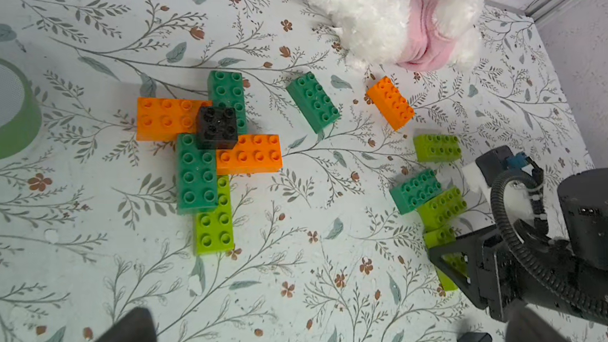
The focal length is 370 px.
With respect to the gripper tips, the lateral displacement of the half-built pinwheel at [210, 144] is 0.111 m to the left.
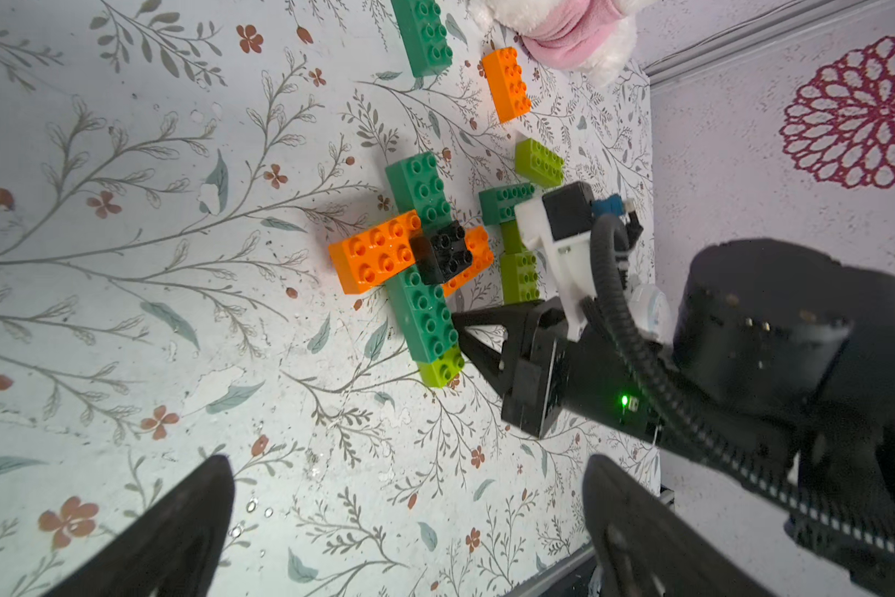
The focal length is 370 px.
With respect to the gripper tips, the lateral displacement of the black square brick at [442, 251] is 0.020 m to the right.
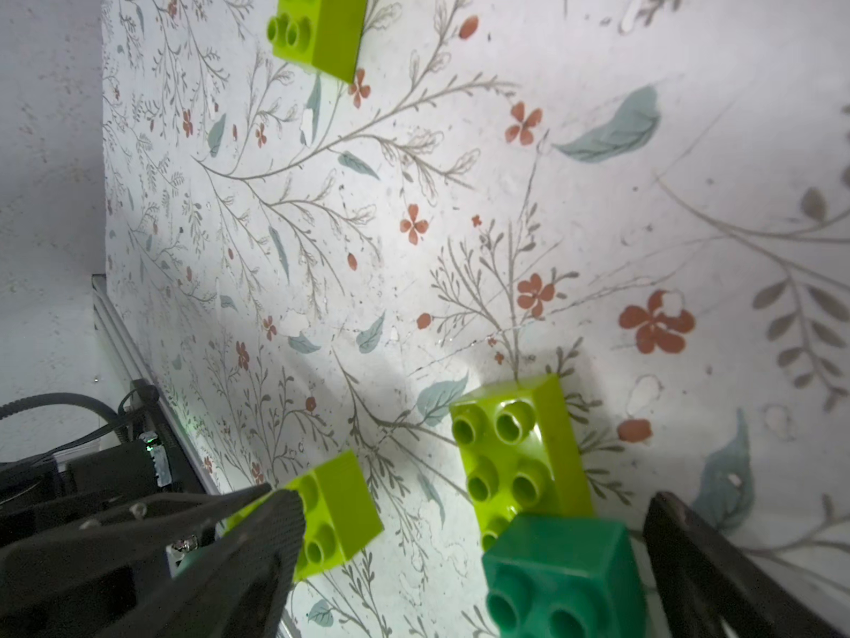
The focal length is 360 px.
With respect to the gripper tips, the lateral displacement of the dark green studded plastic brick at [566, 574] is 0.019 m to the right.
